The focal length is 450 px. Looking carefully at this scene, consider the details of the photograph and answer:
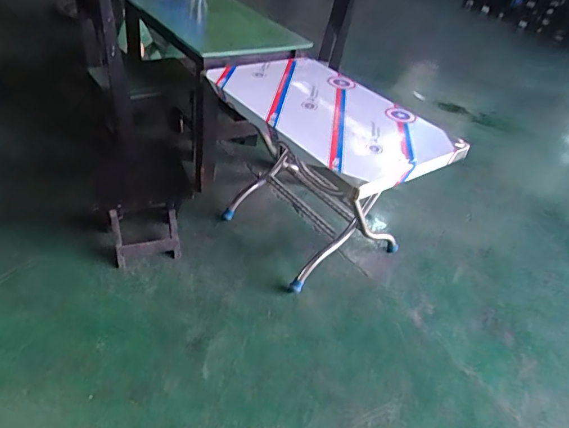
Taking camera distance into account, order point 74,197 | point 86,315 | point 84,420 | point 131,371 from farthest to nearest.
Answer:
1. point 74,197
2. point 86,315
3. point 131,371
4. point 84,420

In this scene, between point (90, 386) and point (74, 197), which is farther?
point (74, 197)

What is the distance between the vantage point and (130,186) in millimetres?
1758

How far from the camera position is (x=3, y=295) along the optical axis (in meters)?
1.52

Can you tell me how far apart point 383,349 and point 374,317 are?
0.14 meters

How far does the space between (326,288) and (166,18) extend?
1.59 metres

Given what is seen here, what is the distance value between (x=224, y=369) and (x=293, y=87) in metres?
1.36

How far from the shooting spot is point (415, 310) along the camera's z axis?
1.56m

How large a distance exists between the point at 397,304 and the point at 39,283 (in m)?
1.27

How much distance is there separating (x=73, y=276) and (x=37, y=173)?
0.73m

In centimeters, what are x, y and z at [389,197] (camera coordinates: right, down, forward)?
(50.5, -7.7, 214.7)

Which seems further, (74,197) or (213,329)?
(74,197)

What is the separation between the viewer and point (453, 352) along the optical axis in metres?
1.43

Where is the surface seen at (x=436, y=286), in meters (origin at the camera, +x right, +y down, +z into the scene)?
(0.557, 0.266, 1.640)

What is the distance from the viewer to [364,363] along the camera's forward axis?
1.37 metres

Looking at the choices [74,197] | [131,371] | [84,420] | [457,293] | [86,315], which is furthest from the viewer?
[74,197]

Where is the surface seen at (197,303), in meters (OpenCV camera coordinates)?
(-0.290, 0.300, 1.490)

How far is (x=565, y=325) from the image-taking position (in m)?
1.59

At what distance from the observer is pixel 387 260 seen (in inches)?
70.76

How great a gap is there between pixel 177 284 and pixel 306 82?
0.97 m

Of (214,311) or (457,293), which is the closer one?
(214,311)

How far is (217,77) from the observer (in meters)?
1.65

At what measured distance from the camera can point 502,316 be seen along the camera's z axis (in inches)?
63.60
